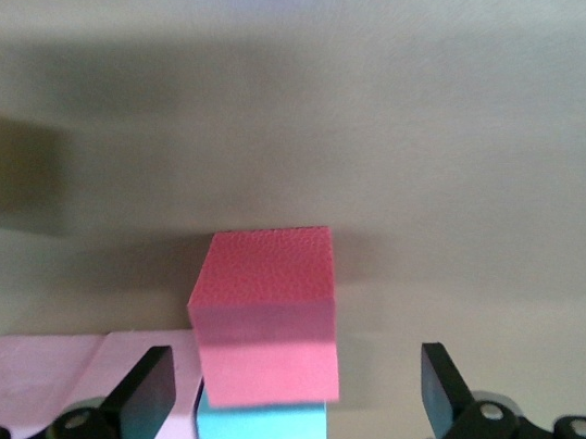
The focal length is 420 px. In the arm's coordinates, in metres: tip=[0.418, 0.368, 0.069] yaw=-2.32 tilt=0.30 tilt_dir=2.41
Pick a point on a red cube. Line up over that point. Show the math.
Red cube: at (267, 328)
Spot straight below the gripper: (299, 334)
Error right in the image ≈ -0.013 m
Error up in the image ≈ 0.003 m
Image right, in the arm's axes = (cos(yaw), sin(yaw)) = (cos(-2.32), sin(-2.32)) = (-0.681, -0.732)
Image up, in the arm's axes = (-sin(yaw), cos(yaw)) = (0.732, -0.681)
Move = error right * image right + error up * image up = -0.013 * (-0.681, -0.732) + 0.003 * (0.732, -0.681) = (0.011, 0.007) m
Goal = tip + move = (0.418, 0.368) + (0.011, 0.007) = (0.429, 0.375) m
Distance to move = sqrt(0.011^2 + 0.007^2) = 0.013 m
Lined up before moving (within 0.02 m)? 0.013 < 0.02, so yes
